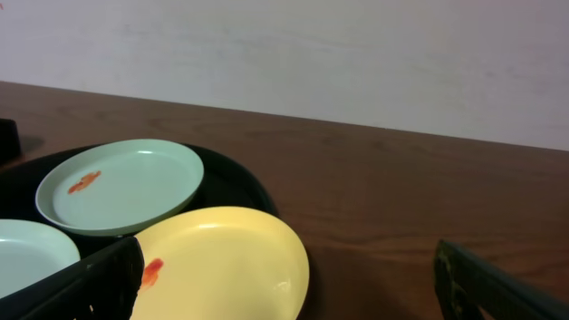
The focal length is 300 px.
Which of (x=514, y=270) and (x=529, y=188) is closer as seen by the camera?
(x=514, y=270)

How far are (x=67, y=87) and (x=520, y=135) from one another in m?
0.958

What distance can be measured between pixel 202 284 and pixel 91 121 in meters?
0.436

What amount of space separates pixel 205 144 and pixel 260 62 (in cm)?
19.8

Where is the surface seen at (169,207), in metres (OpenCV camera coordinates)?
(-0.135, 0.055, 0.345)

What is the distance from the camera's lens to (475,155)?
0.517 m

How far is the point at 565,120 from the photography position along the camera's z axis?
531mm

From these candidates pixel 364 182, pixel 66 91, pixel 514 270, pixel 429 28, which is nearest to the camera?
pixel 514 270

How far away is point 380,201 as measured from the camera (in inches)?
15.39

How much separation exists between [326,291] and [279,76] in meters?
0.415

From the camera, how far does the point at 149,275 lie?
26.1cm

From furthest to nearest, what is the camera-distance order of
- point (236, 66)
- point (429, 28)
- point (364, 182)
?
point (236, 66) > point (429, 28) > point (364, 182)

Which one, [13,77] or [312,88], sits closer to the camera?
[312,88]

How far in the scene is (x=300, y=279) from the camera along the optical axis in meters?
0.233

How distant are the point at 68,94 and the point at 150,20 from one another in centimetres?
26.6

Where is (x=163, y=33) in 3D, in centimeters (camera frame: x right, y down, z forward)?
(-23.5, -24.5, 56.5)

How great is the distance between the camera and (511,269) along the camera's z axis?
0.308m

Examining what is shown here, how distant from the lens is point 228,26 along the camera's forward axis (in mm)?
541

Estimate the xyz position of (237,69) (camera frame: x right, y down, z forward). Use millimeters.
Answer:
(-92, -179, 578)

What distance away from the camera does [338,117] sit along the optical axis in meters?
0.596

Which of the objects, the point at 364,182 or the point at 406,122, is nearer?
the point at 364,182

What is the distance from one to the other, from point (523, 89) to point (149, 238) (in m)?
0.635

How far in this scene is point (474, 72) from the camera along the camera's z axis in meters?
0.517
